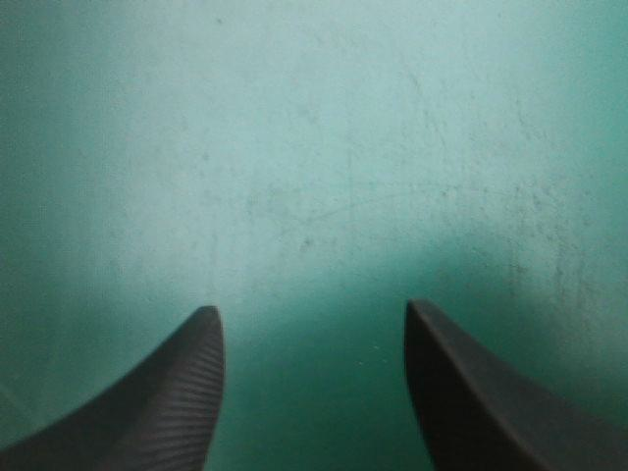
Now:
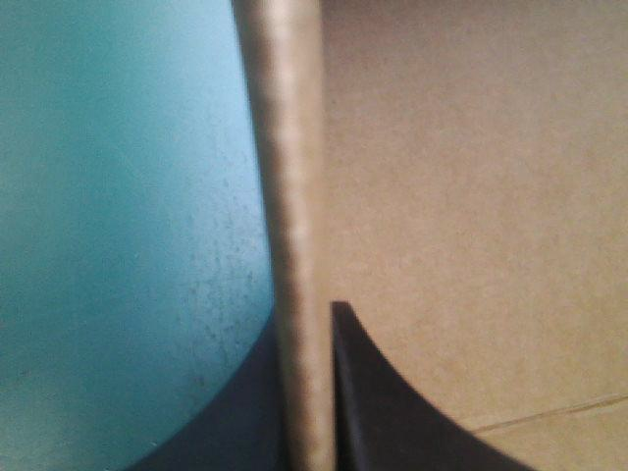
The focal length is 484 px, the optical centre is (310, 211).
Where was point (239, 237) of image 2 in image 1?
[481, 164]
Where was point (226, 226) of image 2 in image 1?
[471, 150]
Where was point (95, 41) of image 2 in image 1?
out of view
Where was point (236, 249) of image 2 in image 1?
[479, 174]
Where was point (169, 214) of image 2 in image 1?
[429, 125]
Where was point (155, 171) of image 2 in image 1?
[419, 78]
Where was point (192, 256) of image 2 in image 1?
[446, 172]
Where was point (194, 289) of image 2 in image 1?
[447, 204]
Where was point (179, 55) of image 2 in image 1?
out of view
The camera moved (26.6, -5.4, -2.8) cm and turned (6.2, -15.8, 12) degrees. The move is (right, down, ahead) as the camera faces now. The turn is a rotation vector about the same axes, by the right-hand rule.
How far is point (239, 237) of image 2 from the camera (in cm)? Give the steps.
Match in image 1: (481, 164)
Lens distortion: small
Corrected for the turn = (481, 164) rotated by (-6.2, 15.8, -12) degrees = (638, 159)
Disparity in x = 638 - 239 = 399 px
Pixels from centre = 638 - 310 = 328 px
Depth = (focal length * move right - pixels from centre * move ahead) / disparity = (484 * 26.6 - 328 * (-2.8)) / 399 = (12874.4 - (-918.4)) / 399 = 13792.8 / 399 = 34.6 cm
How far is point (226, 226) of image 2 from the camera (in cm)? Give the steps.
Match in image 1: (471, 150)
Lens distortion: small
Corrected for the turn = (471, 150) rotated by (-6.2, 15.8, -12) degrees = (621, 146)
Disparity in x = 621 - 226 = 395 px
Pixels from centre = 621 - 310 = 311 px
Depth = (focal length * move right - pixels from centre * move ahead) / disparity = (484 * 26.6 - 311 * (-2.8)) / 395 = (12874.4 - (-870.8)) / 395 = 13745.2 / 395 = 34.8 cm
